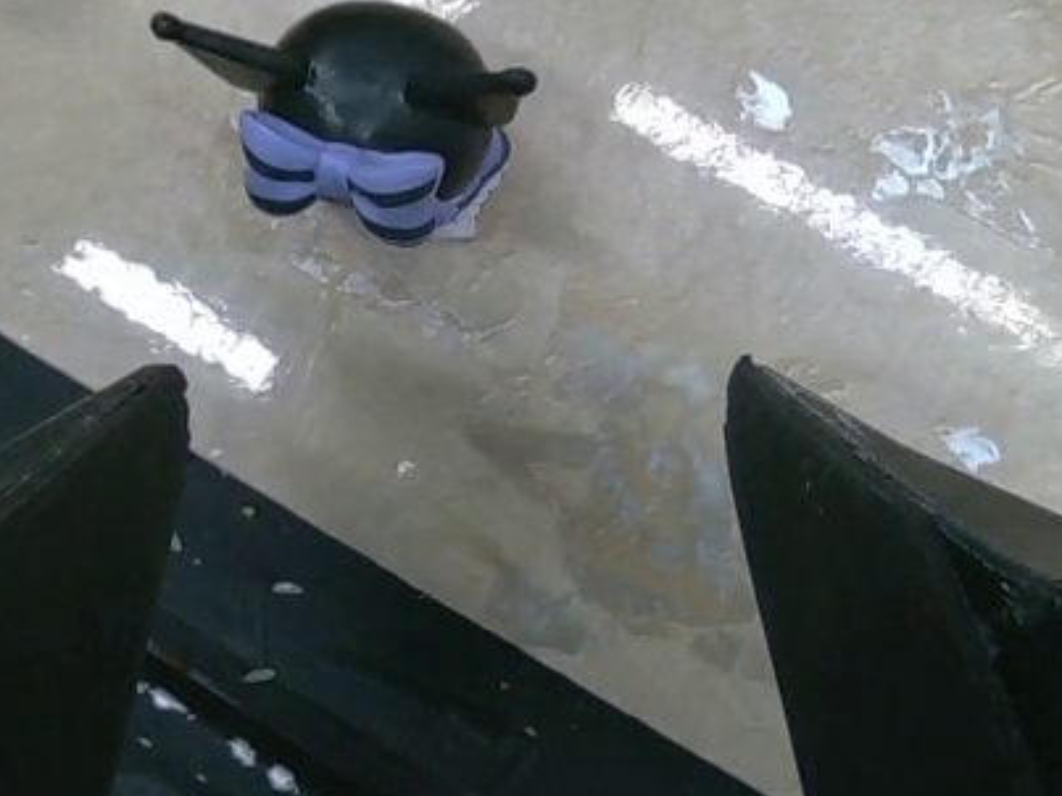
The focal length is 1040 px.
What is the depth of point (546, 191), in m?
0.19
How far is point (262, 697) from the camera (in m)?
0.19
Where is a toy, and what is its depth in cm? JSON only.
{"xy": [378, 119], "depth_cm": 14.5}
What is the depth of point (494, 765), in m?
0.18
